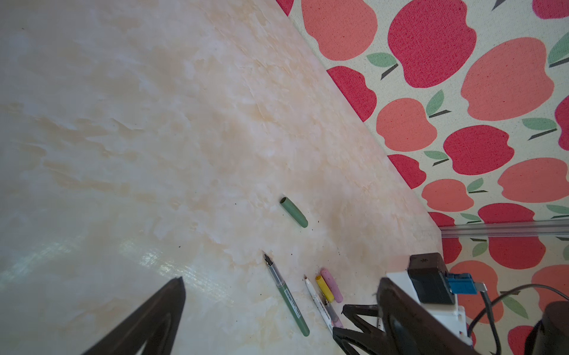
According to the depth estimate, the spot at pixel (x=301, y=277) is 29.7 centimetres from the camera.
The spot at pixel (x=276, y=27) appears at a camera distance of 40.3 centimetres.
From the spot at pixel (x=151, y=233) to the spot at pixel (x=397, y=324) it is 20.7 centimetres.
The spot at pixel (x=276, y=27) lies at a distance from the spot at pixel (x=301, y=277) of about 43.8 centimetres.
